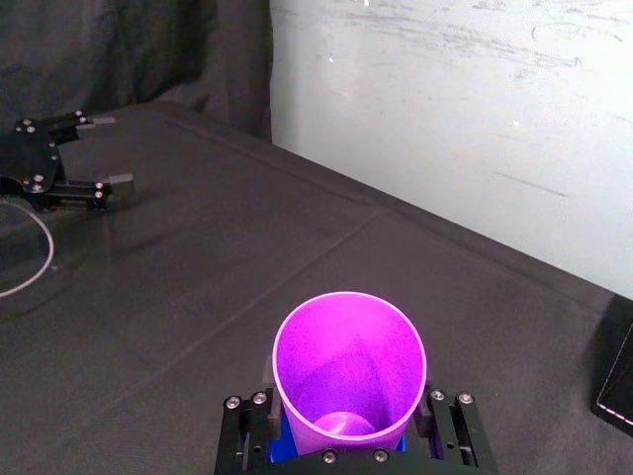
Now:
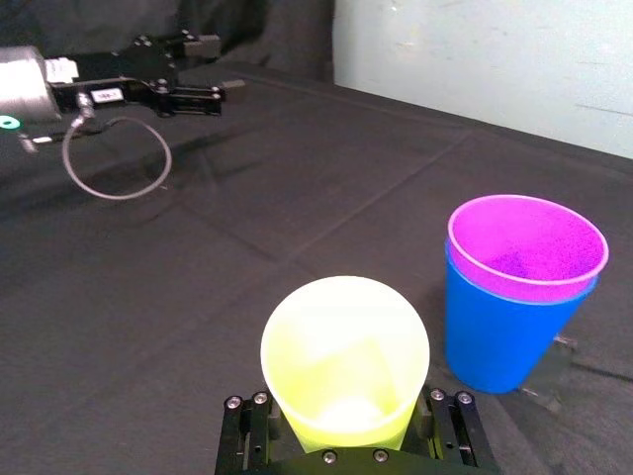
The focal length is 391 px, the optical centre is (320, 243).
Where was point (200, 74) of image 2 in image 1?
[127, 117]
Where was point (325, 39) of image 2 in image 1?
[262, 86]
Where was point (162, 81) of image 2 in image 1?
[39, 178]
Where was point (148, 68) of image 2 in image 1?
[25, 162]
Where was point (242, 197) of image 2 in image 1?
[137, 282]
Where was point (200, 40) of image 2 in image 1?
[95, 123]
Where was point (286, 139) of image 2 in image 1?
[198, 208]
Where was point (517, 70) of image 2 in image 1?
[442, 133]
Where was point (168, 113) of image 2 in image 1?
[47, 208]
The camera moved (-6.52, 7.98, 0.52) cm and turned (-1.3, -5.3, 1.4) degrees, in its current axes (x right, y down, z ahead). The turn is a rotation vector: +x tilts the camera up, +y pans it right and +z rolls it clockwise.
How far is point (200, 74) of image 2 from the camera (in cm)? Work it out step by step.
Match in image 1: (127, 117)
Lens distortion: small
With the camera's turn undone = (127, 117) rotated by (1.3, 5.3, -1.4) degrees = (166, 117)
Parallax in y = 117 - 74 = 43 px
Pixels from centre = 117 - 243 = -126 px
Depth = (focal length * move down - pixels from centre * move ahead) / parallax = (391 * 7.98 - (-126) * 0.52) / 43 = (3120.18 - (-65.52)) / 43 = 3185.7 / 43 = 74.1 cm
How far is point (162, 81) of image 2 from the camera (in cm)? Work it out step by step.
Match in image 1: (39, 178)
Lens distortion: small
With the camera's turn undone = (39, 178) rotated by (1.3, 5.3, -1.4) degrees = (88, 179)
Parallax in y = 179 - 81 = 98 px
Pixels from centre = 179 - 243 = -64 px
Depth = (focal length * move down - pixels from centre * move ahead) / parallax = (391 * 7.98 - (-64) * 0.52) / 98 = (3120.18 - (-33.28)) / 98 = 3153.46 / 98 = 32.2 cm
